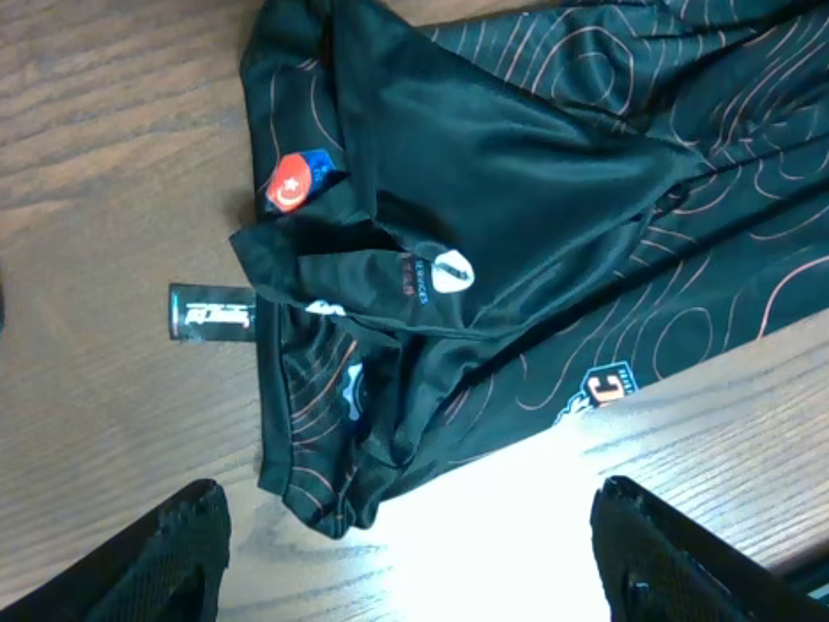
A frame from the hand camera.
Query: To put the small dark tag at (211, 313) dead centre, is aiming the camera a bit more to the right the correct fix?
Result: No
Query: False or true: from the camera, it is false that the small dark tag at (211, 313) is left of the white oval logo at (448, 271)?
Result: False
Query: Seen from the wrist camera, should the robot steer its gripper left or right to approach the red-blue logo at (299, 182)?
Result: Left
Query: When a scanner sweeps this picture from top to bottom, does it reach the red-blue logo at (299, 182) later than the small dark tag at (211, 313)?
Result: No
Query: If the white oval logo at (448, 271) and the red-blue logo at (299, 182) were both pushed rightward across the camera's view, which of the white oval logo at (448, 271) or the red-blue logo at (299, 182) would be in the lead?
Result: The white oval logo
